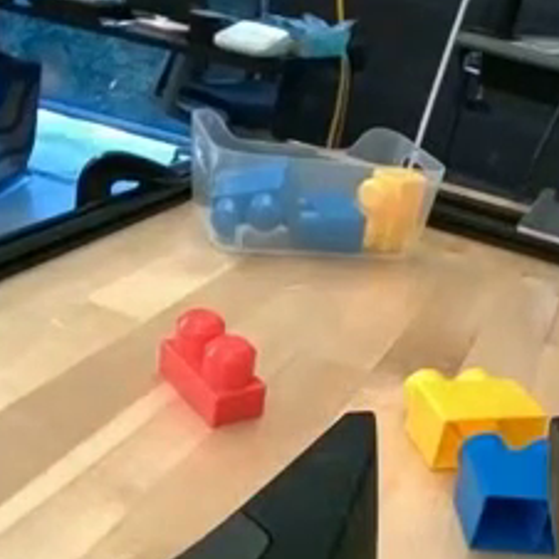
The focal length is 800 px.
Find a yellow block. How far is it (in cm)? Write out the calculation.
Pixel: (481, 404)
Endpoints: (407, 429), (524, 391)
Size in pixels = √((524 - 407)² + (429 - 391)²) = 123 px
Real size ≈ 6.7 cm
Distance from the camera = focal length × real size / size in pixels = 800 × 6.7 / 123 = 43.6 cm
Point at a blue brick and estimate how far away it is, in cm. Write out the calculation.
Pixel: (503, 478)
Endpoints: (505, 446), (505, 550)
Size in pixels = 550 - 446 = 104 px
Real size ≈ 4.8 cm
Distance from the camera = focal length × real size / size in pixels = 800 × 4.8 / 104 = 36.9 cm
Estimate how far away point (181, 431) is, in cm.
40.8
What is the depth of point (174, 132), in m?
3.464
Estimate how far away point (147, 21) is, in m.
2.190
